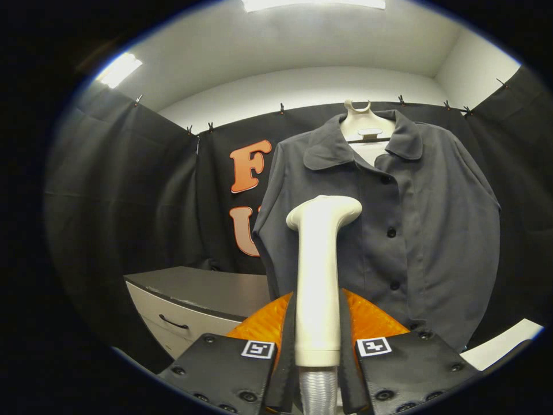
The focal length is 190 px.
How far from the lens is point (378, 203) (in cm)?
24.7

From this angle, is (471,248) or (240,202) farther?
(240,202)

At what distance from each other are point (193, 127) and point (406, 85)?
78.65 inches

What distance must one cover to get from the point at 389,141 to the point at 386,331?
322mm

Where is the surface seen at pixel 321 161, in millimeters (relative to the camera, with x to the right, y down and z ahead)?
(71, -88, 296)

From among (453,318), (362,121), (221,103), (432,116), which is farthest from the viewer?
(221,103)

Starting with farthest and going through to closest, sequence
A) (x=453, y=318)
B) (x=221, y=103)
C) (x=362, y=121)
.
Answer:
(x=221, y=103)
(x=362, y=121)
(x=453, y=318)

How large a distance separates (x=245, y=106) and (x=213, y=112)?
1.256ft

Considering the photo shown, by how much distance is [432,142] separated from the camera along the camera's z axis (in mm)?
242

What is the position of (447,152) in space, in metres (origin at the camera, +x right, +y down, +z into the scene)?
(0.300, -0.124, 0.224)

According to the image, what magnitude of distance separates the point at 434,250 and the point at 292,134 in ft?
3.475

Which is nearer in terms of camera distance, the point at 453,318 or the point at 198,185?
the point at 453,318

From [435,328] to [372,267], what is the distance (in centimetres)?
18.6

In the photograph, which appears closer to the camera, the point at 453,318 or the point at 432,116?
the point at 453,318

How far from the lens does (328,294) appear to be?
10.6cm

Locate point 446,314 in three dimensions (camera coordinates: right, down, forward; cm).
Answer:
(25.7, 19.9, 15.7)

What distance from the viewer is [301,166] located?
1.034ft

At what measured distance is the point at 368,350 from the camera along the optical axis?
4.9 cm

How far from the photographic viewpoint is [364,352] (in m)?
0.048

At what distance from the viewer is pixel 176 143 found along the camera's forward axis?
1070 millimetres

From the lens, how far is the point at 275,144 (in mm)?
1095

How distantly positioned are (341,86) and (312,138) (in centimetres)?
142.7

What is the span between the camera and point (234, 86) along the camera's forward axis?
156.4 cm
